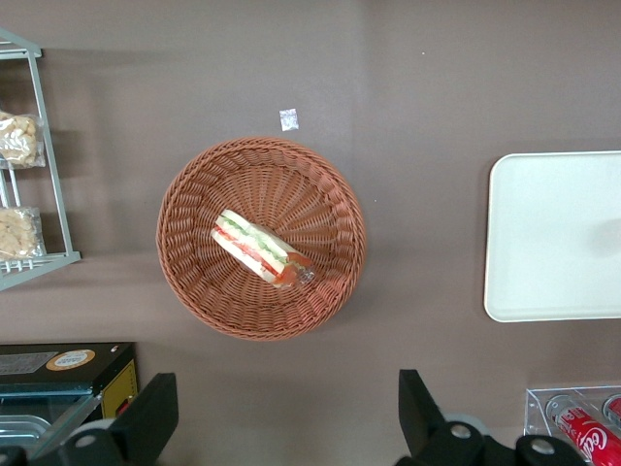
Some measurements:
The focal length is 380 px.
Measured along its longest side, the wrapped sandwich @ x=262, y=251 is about 16.3cm.
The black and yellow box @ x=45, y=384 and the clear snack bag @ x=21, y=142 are 31.6cm apart.
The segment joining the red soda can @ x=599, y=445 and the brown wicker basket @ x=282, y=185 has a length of 57.6cm.
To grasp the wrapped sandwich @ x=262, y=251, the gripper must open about 5.4cm.
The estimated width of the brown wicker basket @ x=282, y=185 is 29.1cm.
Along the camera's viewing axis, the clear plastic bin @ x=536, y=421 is 63.0cm out.
